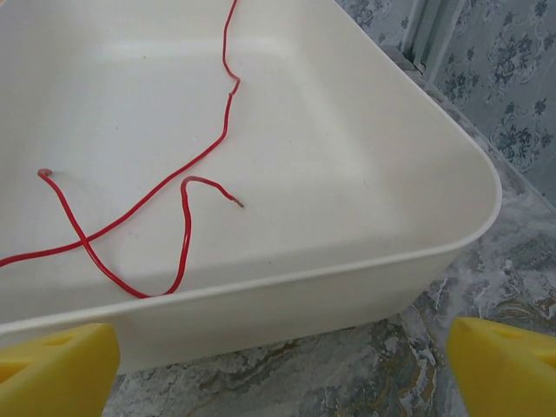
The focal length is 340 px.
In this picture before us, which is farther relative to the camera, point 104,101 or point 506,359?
point 104,101

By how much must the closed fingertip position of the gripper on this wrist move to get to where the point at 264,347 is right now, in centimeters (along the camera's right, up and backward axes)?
(-0.8, -3.2, -7.2)

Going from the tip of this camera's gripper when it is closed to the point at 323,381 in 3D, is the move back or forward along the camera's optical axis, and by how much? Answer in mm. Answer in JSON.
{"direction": "forward", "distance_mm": 62}

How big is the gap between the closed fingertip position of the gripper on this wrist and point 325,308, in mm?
41

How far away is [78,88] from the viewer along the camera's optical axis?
11.98 inches

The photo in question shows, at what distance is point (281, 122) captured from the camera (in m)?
0.29

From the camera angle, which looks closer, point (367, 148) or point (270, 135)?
point (367, 148)

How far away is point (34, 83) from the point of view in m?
0.26

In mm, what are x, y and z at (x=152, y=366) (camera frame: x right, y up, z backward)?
(-54, -67, -144)

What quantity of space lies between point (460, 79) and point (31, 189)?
1.464 ft

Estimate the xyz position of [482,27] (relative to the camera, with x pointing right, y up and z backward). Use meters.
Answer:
(0.222, 0.199, -0.367)

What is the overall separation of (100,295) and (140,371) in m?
0.04

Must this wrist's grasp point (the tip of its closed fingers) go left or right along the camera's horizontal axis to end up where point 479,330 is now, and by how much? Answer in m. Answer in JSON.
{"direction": "right", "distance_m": 0.047}

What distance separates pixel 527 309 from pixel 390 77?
153 mm

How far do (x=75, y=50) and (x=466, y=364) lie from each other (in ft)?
1.29

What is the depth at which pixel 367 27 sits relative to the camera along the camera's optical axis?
43.1 cm

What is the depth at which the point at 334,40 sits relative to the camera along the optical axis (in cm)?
28.3

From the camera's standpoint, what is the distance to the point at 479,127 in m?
0.38

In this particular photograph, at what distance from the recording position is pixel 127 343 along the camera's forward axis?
4.52 inches

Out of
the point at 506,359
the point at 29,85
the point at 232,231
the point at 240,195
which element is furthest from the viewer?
the point at 29,85

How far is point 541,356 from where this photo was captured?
0.07 meters

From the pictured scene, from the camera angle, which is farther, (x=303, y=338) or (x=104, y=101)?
(x=104, y=101)

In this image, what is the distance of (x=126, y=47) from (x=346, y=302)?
35.5 centimetres

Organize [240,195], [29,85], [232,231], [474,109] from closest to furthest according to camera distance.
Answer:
[232,231] < [240,195] < [29,85] < [474,109]

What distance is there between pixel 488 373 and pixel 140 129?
0.27 metres

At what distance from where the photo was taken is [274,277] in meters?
0.10

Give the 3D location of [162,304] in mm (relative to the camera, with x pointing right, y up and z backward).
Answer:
(-34, -27, -97)
